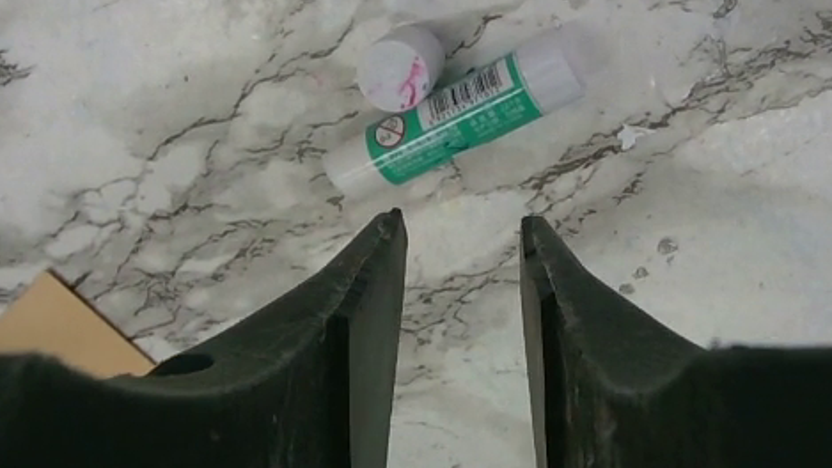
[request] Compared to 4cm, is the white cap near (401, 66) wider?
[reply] No
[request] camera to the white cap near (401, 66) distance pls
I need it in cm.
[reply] Roughly 18.1cm
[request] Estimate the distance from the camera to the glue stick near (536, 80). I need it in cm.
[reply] Roughly 18.0cm
